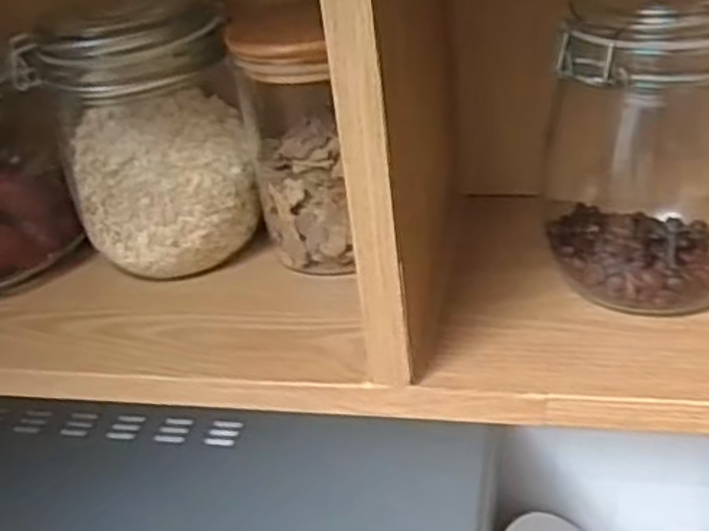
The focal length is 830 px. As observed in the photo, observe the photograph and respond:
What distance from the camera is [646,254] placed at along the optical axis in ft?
1.280

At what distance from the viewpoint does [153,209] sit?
0.454m

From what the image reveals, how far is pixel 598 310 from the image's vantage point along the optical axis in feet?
1.307

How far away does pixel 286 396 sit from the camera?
38.5 centimetres

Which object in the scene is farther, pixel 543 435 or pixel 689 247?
pixel 543 435

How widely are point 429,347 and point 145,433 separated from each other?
311 mm

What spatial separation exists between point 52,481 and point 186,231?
10.04 inches

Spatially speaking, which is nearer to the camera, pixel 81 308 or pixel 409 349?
pixel 409 349

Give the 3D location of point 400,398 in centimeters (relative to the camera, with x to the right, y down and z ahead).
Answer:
(2.0, 5.9, 36.1)

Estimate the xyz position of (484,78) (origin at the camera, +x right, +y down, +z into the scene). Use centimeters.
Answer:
(7.2, -10.3, 46.9)

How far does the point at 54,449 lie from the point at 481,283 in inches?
14.14

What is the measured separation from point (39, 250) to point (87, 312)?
0.067 metres

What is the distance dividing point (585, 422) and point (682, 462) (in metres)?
0.317

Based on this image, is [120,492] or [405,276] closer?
[405,276]

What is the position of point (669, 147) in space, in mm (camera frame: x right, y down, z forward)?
(136, -50, 360)

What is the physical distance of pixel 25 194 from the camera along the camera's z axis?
0.467m

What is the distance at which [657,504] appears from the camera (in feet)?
2.104

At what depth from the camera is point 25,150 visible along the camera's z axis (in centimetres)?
46.0

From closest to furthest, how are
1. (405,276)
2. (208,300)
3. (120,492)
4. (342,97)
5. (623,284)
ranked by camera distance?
1. (342,97)
2. (405,276)
3. (623,284)
4. (208,300)
5. (120,492)

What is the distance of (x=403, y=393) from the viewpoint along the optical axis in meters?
0.360

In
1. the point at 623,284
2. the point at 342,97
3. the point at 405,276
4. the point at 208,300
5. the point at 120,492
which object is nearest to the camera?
the point at 342,97

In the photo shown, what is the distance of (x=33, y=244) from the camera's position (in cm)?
48.1

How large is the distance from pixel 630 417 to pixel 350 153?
0.162 metres
